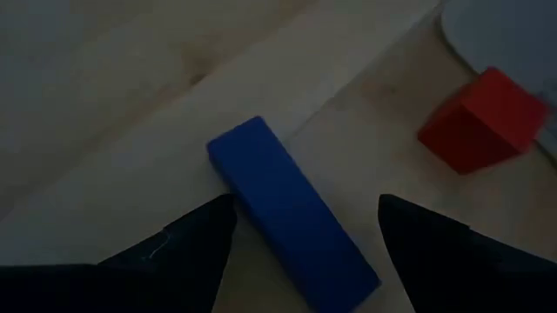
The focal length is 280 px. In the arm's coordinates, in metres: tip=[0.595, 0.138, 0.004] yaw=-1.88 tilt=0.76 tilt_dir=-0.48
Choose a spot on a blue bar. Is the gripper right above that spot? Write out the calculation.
Blue bar: pixel (292, 216)
Where the gripper would land: (308, 205)
Offset right in the image ≈ -0.008 m
Offset up in the image ≈ -0.007 m
Image right, in the arm's axes = (cos(yaw), sin(yaw)) = (cos(-1.88), sin(-1.88)) = (-0.304, -0.953)
Image up, in the arm's axes = (-sin(yaw), cos(yaw)) = (0.953, -0.304)
Move = offset right · image right + offset up · image up = -0.008 · (-0.304, -0.953) + (-0.007) · (0.953, -0.304) = (-0.004, 0.010) m
Goal = tip + move = (0.595, 0.138) + (-0.004, 0.010) = (0.591, 0.148) m
Distance to move = √((-0.004)² + 0.010²) = 0.011 m
Lined up (within 0.02 m)? 0.011 < 0.02, so yes
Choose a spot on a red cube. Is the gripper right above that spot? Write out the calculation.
Red cube: pixel (484, 122)
Where the gripper would land: (308, 205)
Offset right in the image ≈ 0.064 m
Offset up in the image ≈ 0.029 m
Image right, in the arm's axes = (cos(yaw), sin(yaw)) = (cos(-1.88), sin(-1.88)) = (-0.304, -0.953)
Image up, in the arm's axes = (-sin(yaw), cos(yaw)) = (0.953, -0.304)
Move = offset right · image right + offset up · image up = 0.064 · (-0.304, -0.953) + 0.029 · (0.953, -0.304) = (0.008, -0.070) m
Goal = tip + move = (0.595, 0.138) + (0.008, -0.070) = (0.603, 0.068) m
Distance to move = √(0.008² + (-0.070)²) = 0.070 m
Lined up (within 0.02 m)? 0.070 ≥ 0.02, so no
